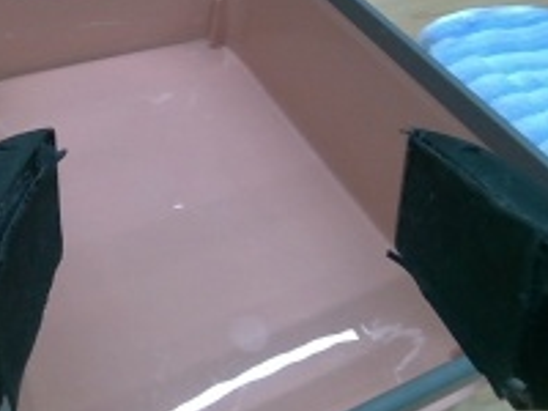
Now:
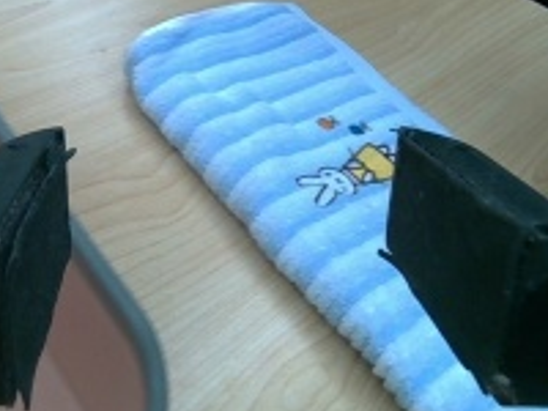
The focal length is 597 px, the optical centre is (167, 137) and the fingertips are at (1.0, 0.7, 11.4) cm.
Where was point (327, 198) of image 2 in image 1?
out of view
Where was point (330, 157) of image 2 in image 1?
out of view
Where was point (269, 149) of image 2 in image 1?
out of view
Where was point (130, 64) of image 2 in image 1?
[426, 42]
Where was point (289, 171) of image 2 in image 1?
out of view
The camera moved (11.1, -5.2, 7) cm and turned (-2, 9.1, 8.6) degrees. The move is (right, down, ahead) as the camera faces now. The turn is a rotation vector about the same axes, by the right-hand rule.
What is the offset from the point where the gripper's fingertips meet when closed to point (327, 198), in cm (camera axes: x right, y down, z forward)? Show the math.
In image 1: out of view, so can't triangulate
Depth by eye: about 26.8 cm
Right of the camera = (x - centre x) * depth / focal length = (327 - 167) * 26.8 / 597 = 7.2 cm
Down from the camera = (y - centre y) * depth / focal length = (198 - 137) * 26.8 / 597 = 2.7 cm
From the fingertips = (right, down, depth) - fingertips = (7.2, 2.7, 26.8) - (1.0, 0.7, 11.4) = (6.2, 2.0, 15.4) cm
Would closing now pinch that exact spot? no
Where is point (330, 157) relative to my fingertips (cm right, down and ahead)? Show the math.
In image 1: out of view, so can't triangulate
Depth by eye: about 29.0 cm
Right of the camera = (x - centre x) * depth / focal length = (330 - 167) * 29.0 / 597 = 7.9 cm
Down from the camera = (y - centre y) * depth / focal length = (157 - 137) * 29.0 / 597 = 1.0 cm
From the fingertips = (right, down, depth) - fingertips = (7.9, 1.0, 29.0) - (1.0, 0.7, 11.4) = (6.9, 0.3, 17.6) cm
Would closing now pinch that exact spot? no
